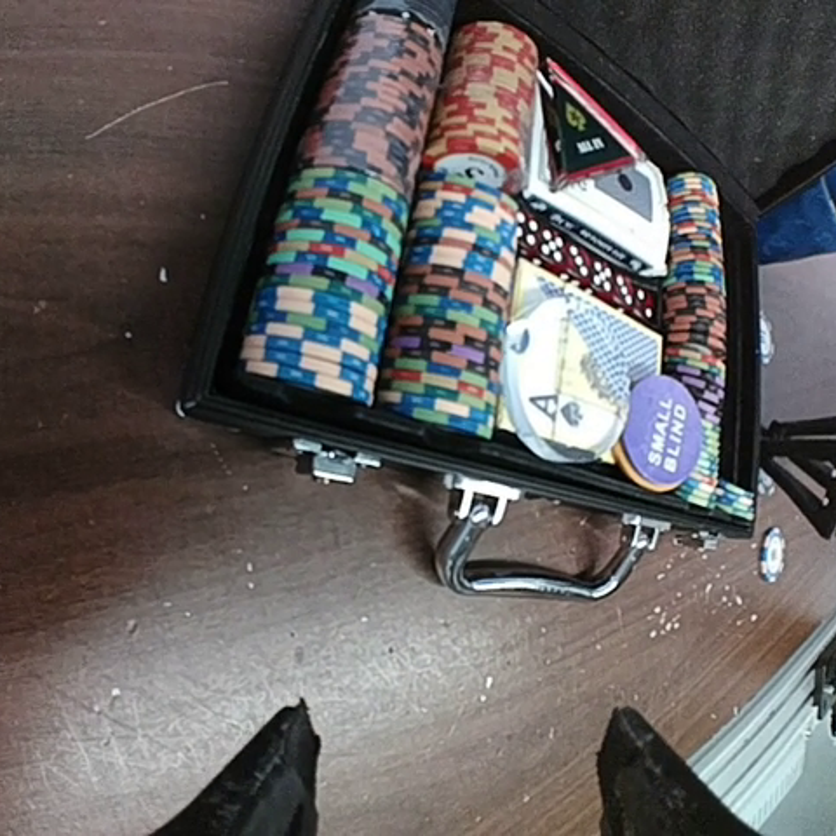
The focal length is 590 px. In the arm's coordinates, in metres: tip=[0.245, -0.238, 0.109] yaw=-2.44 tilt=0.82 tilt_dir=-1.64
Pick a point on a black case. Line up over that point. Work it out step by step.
Black case: pixel (753, 94)
Spot straight below the gripper: (269, 631)
Error right in the picture ≈ 0.214 m
Error up in the picture ≈ 0.264 m
Picture right, in the arm's axes = (cos(yaw), sin(yaw)) = (cos(-2.44), sin(-2.44)) = (-0.764, -0.645)
Picture up, in the arm's axes = (-sin(yaw), cos(yaw)) = (0.645, -0.764)
Move = error right × picture right + error up × picture up = 0.214 × (-0.764, -0.645) + 0.264 × (0.645, -0.764) = (0.007, -0.340) m
Goal = tip + move = (0.245, -0.238) + (0.007, -0.340) = (0.252, -0.578) m
Length of the move = √(0.007² + (-0.340)²) = 0.340 m
Lined up before the move (within 0.02 m)? 0.340 ≥ 0.02, so no
